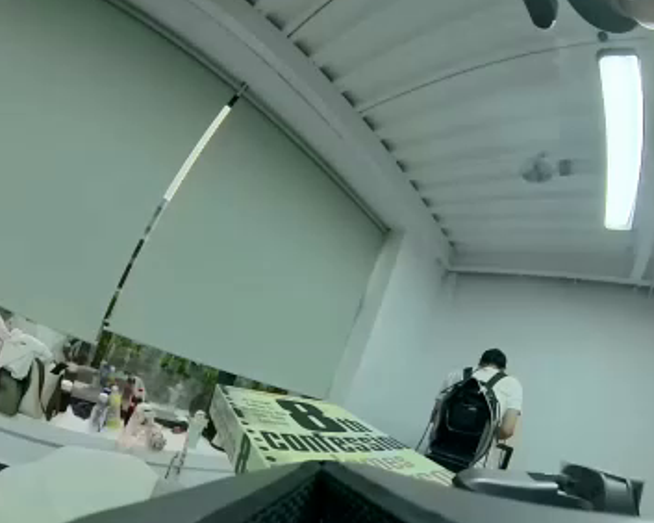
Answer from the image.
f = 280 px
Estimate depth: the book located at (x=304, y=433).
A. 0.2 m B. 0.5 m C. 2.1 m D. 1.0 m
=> A
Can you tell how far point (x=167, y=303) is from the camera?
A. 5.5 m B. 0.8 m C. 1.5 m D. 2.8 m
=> C
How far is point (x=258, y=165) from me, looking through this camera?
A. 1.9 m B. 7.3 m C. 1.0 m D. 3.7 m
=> A
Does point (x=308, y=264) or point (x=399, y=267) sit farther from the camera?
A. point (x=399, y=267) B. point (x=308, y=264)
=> A
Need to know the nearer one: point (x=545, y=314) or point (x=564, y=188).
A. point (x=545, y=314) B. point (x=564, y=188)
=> B
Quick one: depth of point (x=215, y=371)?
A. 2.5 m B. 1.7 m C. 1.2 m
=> B
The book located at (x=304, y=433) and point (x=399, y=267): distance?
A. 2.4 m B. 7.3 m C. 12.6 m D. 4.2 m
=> A
